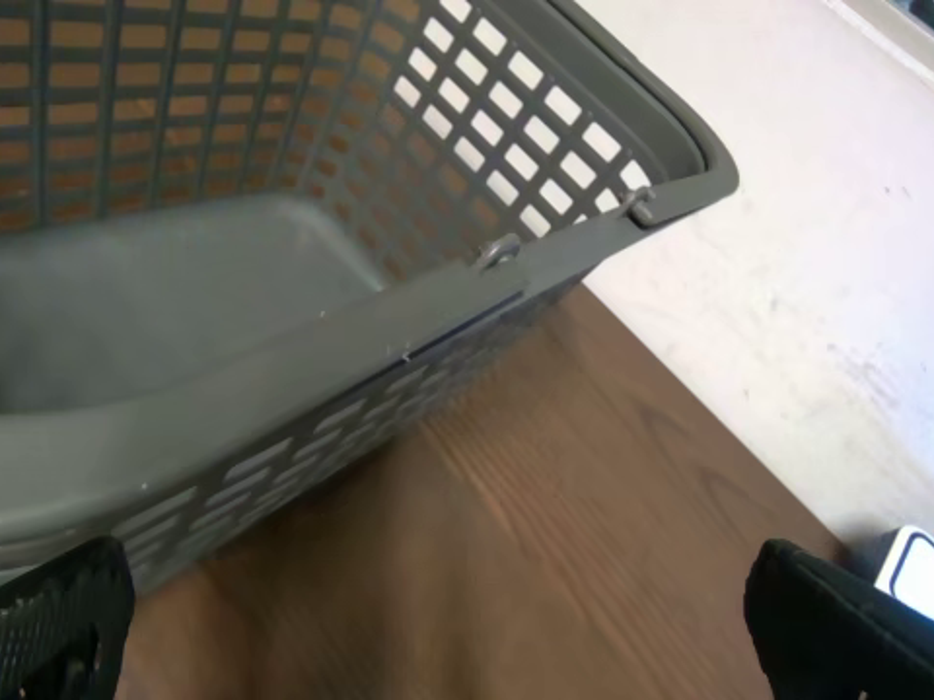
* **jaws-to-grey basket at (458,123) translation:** right by 1.1 centimeters; up by 2.2 centimeters; forward by 38.9 centimeters
